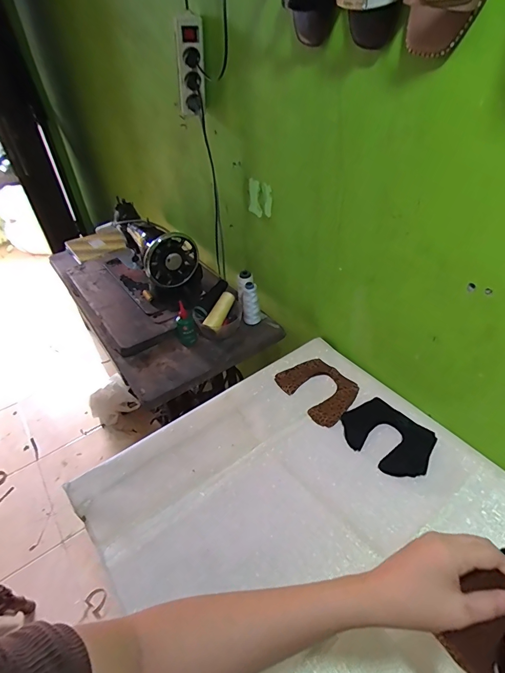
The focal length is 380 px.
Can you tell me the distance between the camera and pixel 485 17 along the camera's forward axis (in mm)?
410

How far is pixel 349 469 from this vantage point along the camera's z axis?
25.96 inches

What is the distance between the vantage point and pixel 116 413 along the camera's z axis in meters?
1.624

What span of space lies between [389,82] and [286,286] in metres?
0.520

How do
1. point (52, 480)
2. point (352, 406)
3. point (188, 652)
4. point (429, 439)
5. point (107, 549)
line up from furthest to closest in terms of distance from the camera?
point (52, 480) → point (352, 406) → point (429, 439) → point (107, 549) → point (188, 652)

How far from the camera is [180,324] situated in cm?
91.1

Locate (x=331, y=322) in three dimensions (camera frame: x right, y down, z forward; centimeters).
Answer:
(18.2, -3.1, 87.5)

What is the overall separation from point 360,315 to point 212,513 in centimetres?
47.3

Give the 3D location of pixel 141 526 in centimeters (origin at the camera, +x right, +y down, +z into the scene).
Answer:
(-18.0, 30.9, 61.7)

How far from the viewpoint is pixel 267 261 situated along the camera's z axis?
1003 mm

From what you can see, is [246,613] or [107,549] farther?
[107,549]

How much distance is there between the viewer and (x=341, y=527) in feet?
1.973

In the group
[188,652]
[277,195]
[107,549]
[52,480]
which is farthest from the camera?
[52,480]

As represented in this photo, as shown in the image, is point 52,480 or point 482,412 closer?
point 482,412

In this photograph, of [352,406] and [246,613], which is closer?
[246,613]

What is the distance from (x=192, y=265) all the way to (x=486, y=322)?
0.669 m

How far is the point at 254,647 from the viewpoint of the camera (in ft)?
0.977

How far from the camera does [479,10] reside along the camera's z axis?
40.9 cm

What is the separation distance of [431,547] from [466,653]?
12.3 centimetres

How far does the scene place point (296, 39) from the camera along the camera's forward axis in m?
0.610

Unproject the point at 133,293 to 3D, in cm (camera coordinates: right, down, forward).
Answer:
(-34.1, -12.5, 109.3)

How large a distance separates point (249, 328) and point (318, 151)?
0.442 meters

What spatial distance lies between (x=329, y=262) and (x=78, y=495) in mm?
649
